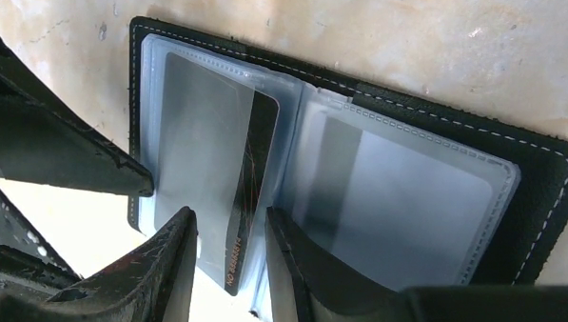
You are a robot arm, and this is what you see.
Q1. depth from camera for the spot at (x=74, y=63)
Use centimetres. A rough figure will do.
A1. 21 centimetres.

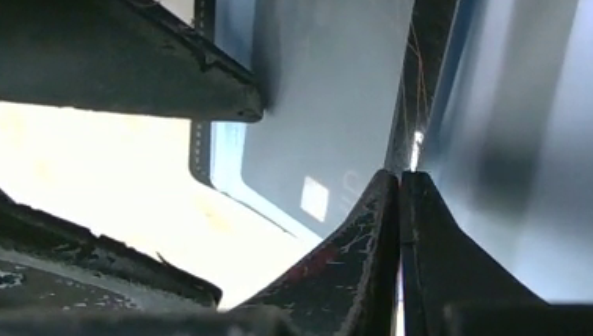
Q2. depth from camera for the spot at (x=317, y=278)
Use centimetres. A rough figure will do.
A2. 9 centimetres.

